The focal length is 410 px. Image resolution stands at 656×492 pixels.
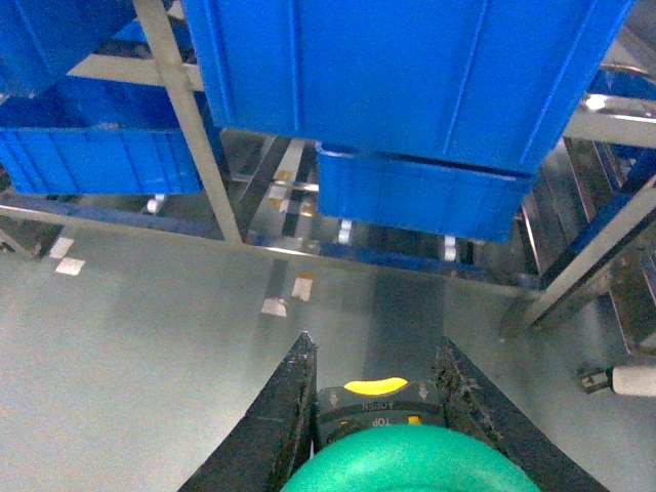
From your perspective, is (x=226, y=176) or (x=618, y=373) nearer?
(x=226, y=176)

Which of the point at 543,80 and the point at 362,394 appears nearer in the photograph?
the point at 362,394

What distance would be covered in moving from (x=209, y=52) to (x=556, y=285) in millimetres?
739

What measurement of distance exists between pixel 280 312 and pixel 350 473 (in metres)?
1.02

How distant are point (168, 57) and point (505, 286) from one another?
2.332ft

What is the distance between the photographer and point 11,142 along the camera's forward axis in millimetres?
830

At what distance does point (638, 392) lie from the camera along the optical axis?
83.2 centimetres

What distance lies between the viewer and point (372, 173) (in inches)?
31.83

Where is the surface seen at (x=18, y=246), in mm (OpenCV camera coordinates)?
(-852, -22, 1094)

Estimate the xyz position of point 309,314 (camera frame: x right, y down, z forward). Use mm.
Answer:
(-69, 155, 1067)

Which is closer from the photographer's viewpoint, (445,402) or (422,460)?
(422,460)

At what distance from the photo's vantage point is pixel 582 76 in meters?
0.30

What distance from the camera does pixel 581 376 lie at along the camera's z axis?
964 millimetres

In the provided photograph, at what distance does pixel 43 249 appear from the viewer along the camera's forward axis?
1171mm

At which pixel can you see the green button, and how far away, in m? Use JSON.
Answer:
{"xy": [410, 462], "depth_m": 0.063}

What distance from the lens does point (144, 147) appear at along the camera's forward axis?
846 millimetres

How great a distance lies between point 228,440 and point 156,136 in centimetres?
88.6

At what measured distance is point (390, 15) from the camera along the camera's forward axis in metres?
0.29
